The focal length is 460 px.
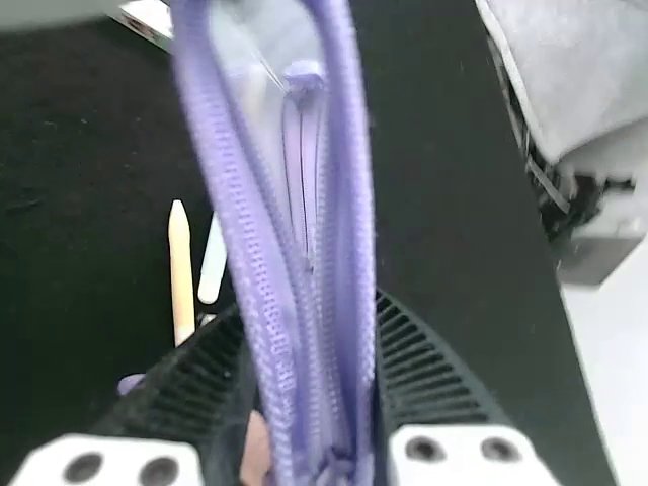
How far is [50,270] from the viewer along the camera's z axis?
22.6 cm

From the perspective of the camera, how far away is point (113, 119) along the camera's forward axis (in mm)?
241

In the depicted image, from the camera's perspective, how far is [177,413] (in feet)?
0.286

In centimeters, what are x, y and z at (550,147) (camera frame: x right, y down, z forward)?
(25.9, -10.1, 51.4)

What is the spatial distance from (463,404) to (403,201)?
0.860ft

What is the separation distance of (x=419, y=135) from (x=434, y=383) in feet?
0.930

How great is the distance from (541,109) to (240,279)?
0.481m

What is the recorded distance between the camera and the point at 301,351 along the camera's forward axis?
9.9 cm

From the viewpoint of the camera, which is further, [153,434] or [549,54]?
[549,54]

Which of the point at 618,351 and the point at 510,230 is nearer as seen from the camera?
the point at 510,230

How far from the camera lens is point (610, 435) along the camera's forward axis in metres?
0.658

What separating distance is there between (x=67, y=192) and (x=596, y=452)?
0.525 metres

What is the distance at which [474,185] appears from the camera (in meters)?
0.379

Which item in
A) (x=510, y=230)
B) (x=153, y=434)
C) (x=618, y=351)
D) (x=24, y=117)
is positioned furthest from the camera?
(x=618, y=351)

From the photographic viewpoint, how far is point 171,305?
255mm

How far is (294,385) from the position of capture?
0.099 meters

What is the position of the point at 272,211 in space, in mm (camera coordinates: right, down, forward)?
(-9, -5, 95)

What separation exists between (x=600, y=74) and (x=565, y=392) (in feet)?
0.999

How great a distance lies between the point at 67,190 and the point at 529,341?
14.91 inches

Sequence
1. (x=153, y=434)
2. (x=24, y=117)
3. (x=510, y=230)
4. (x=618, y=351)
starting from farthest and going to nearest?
1. (x=618, y=351)
2. (x=510, y=230)
3. (x=24, y=117)
4. (x=153, y=434)

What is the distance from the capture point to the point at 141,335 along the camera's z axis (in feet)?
0.811

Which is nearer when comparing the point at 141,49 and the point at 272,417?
the point at 272,417

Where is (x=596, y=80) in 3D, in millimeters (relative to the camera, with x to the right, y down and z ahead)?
(269, -152, 445)
